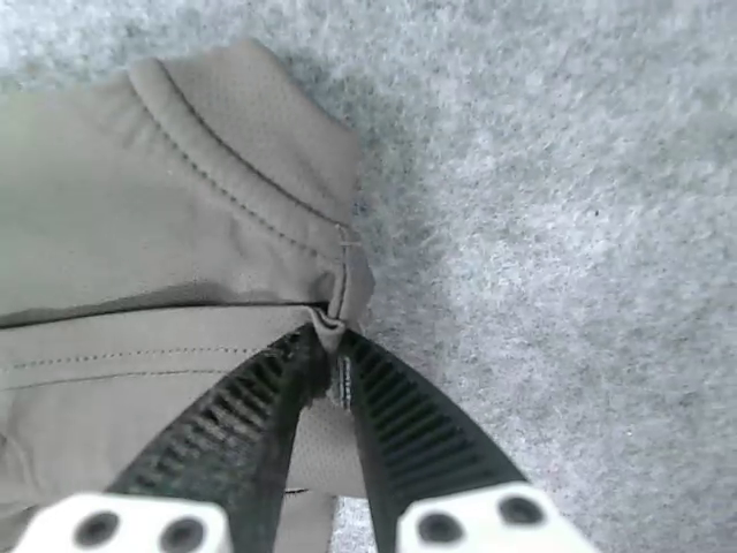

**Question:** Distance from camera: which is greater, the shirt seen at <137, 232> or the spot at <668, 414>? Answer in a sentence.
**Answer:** In terms of distance to the camera, between the shirt seen at <137, 232> and the spot at <668, 414> the larger belongs to the spot at <668, 414>.

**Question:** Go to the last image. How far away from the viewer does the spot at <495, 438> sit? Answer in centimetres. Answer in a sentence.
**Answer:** The camera is separated from the spot at <495, 438> by 17 cm.

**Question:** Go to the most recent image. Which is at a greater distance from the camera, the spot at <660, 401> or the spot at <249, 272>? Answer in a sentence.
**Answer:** Out of the spot at <660, 401> and the spot at <249, 272>, the one further from the camera is the spot at <660, 401>.

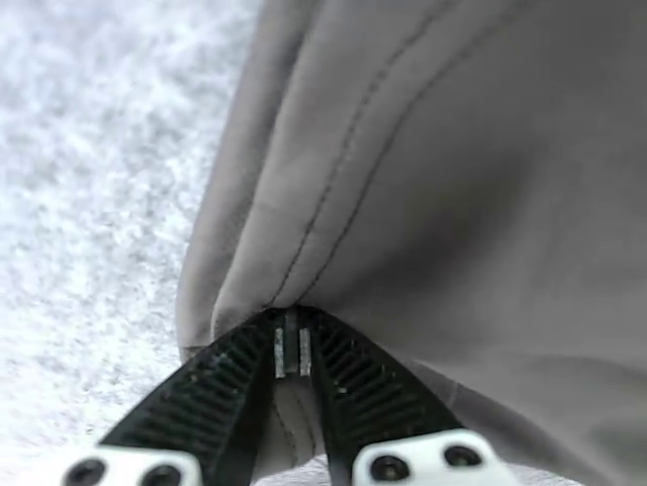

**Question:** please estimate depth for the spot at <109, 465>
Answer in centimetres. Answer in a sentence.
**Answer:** The spot at <109, 465> lies at roughly 7 cm from the camera.

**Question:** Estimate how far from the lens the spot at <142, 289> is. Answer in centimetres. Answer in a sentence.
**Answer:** From the viewpoint of this photo, the spot at <142, 289> is 10 cm away.

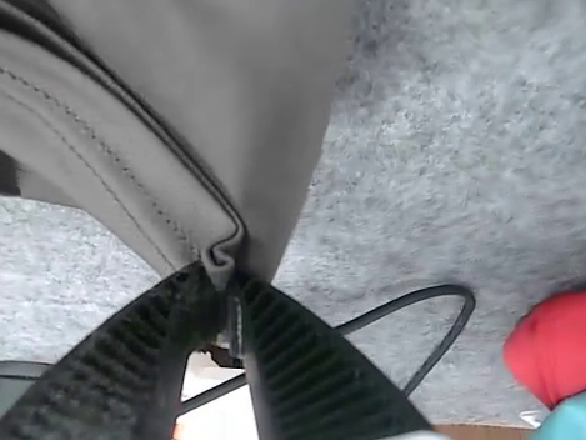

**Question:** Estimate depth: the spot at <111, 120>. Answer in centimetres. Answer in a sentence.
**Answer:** The picture puts the spot at <111, 120> at a depth of 13 cm.

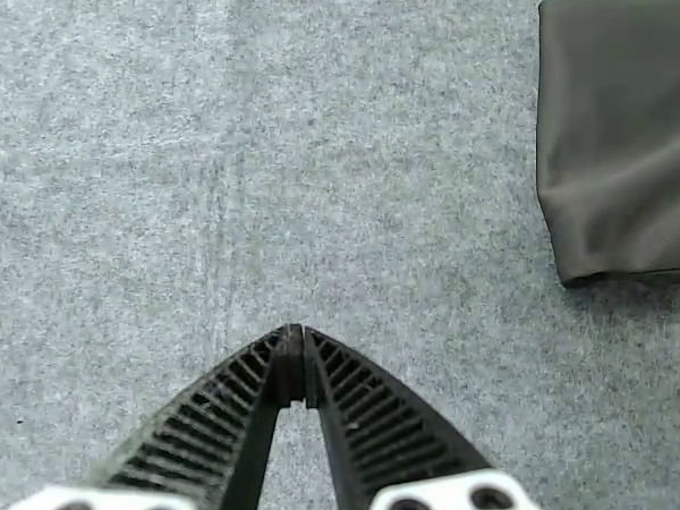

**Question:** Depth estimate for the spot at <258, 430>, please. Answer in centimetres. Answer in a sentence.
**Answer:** By my estimate, the spot at <258, 430> is 10 cm from the camera.

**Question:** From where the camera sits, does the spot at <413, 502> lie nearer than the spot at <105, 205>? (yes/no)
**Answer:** yes

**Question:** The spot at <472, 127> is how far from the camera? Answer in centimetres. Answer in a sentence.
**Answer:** The range from the camera to the spot at <472, 127> is 27 cm.

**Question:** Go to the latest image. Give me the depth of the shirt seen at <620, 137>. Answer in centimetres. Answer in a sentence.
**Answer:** The distance from the camera to the shirt seen at <620, 137> is 26 cm.

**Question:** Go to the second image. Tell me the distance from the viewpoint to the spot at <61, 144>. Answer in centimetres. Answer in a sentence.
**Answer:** The spot at <61, 144> is at a depth of 7 cm.

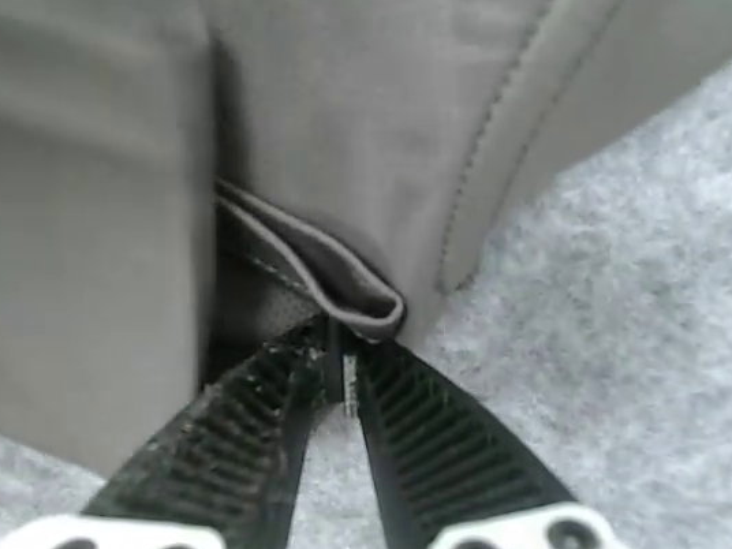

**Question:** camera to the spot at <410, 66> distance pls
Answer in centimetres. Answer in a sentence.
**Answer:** The spot at <410, 66> is at a depth of 10 cm.

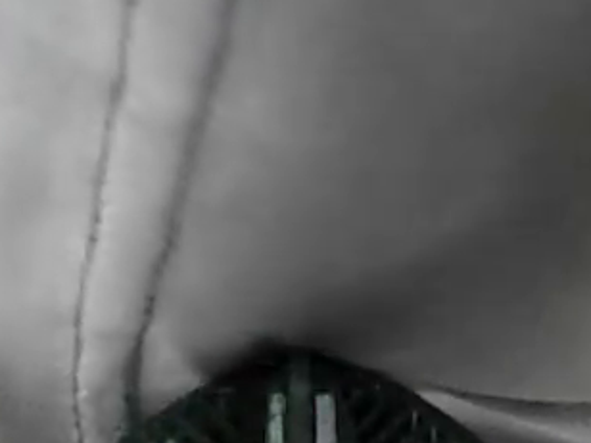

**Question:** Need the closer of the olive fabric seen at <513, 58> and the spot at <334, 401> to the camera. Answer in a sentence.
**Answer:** Comparing how far the olive fabric seen at <513, 58> and the spot at <334, 401> are from the camera, the nearer is the olive fabric seen at <513, 58>.

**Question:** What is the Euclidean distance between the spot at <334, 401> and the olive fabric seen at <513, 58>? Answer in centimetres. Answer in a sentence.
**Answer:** The distance from the spot at <334, 401> to the olive fabric seen at <513, 58> is 5 cm.

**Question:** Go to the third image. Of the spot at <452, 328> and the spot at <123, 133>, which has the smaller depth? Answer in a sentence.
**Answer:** The nearer to the camera, of the spot at <452, 328> and the spot at <123, 133>, is the spot at <123, 133>.

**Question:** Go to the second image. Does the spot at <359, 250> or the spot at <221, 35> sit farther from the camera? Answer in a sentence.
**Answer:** Depth comparison of the spot at <359, 250> and the spot at <221, 35>: the farther is the spot at <359, 250>.

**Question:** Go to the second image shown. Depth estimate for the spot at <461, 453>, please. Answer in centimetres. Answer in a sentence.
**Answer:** The range from the camera to the spot at <461, 453> is 8 cm.

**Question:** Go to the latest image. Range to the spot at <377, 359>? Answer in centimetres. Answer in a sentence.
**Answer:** The camera depth at the spot at <377, 359> is 11 cm.

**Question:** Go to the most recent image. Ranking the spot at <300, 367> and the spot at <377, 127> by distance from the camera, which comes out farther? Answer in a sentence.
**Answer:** Seen from the camera, of the spot at <300, 367> and the spot at <377, 127> the further one is the spot at <300, 367>.

